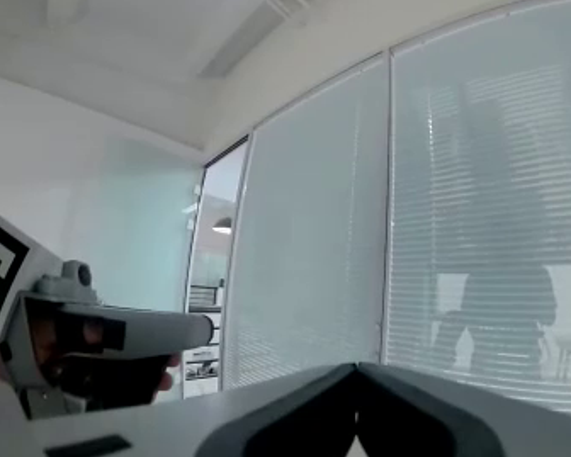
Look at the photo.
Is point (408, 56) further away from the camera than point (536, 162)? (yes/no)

Yes.

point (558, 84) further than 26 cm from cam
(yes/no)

Yes.

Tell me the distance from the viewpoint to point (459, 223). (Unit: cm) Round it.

64

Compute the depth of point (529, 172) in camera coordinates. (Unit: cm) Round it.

49

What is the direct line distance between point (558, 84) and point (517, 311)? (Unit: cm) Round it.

73

